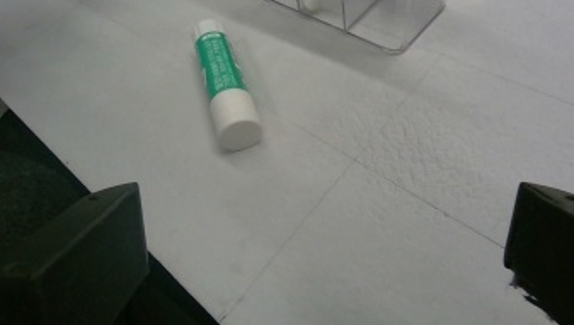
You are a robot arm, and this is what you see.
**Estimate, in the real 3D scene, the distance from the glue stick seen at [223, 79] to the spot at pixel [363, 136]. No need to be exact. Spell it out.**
Nine centimetres.

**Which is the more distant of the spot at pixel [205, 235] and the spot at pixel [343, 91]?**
The spot at pixel [343, 91].

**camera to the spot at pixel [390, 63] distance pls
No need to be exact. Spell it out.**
Twenty-four centimetres.

